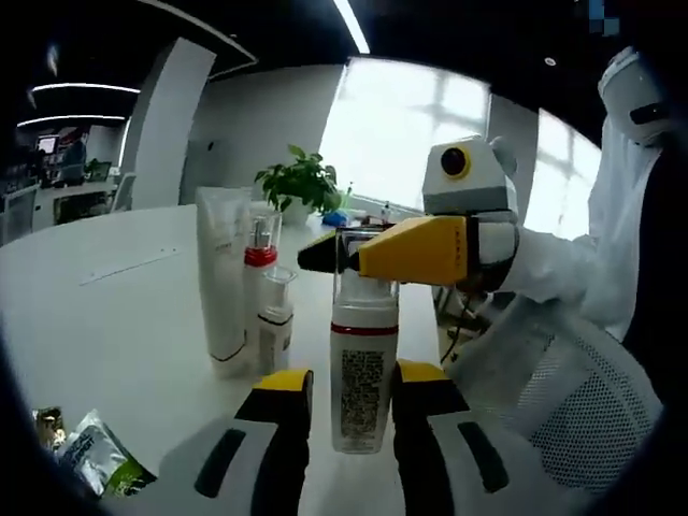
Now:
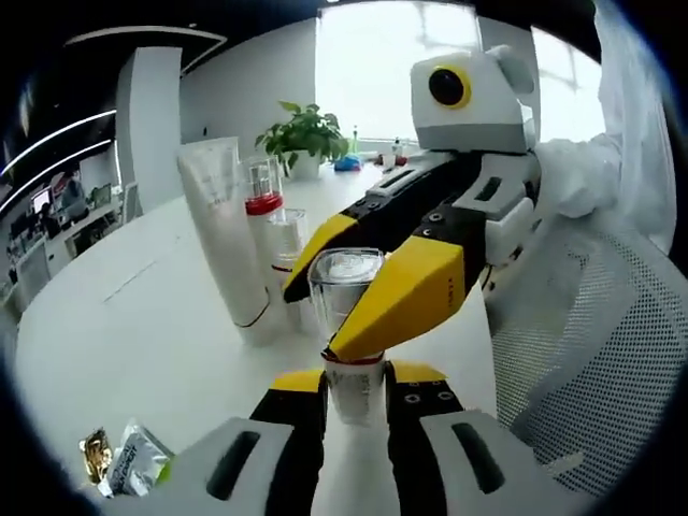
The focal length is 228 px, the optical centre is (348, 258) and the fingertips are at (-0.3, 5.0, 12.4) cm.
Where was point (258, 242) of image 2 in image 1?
[247, 288]
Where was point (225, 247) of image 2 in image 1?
[219, 287]
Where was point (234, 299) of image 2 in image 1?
[216, 334]
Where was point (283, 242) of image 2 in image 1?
[273, 297]
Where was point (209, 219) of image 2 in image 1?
[211, 260]
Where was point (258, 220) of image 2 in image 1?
[253, 271]
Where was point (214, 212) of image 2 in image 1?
[218, 254]
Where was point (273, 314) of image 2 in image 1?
[247, 353]
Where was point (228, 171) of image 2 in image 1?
[237, 220]
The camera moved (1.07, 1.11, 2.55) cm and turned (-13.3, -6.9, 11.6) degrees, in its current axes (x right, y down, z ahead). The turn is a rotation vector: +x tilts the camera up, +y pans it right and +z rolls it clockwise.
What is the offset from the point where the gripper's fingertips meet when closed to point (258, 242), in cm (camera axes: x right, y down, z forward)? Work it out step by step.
Same point in image 1: (247, 288)
Lens distortion: too large to triangulate
Depth by eye ≈ 18.8 cm
Right of the camera ≈ -7.8 cm
Down from the camera ≈ -1.4 cm
From the fingertips = (right, down, depth) − fingertips = (-7.8, -1.4, 18.8) − (-0.3, 5.0, 12.4) = (-7.5, -6.4, 6.4) cm
If I closed now, would that point be between the fingertips? no
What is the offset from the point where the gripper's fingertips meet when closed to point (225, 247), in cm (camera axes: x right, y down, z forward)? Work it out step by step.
Same point in image 1: (219, 287)
Lens distortion: significant, but it mostly cancels in the depth
Without the rotation = (219, 287) rotated by (13.3, 6.9, -11.6) degrees = (257, 255)
Disparity in x = 257 − 225 = 32 px
Pixels from centre = 257 − 348 = -91 px
Depth = (focal length × move right − pixels from centre × move ahead) ÷ disparity = (228 × 1.07 − (-91) × 2.55) ÷ 32 = (243.96 − (-232.05)) ÷ 32 = 476.01 ÷ 32 = 14.9 cm
Right of the camera ≈ -9.0 cm
Down from the camera ≈ -0.8 cm
From the fingertips = (right, down, depth) − fingertips = (-9.0, -0.8, 14.9) − (-0.3, 5.0, 12.4) = (-8.7, -5.8, 2.5) cm
If I closed now, would that point be between the fingertips? no
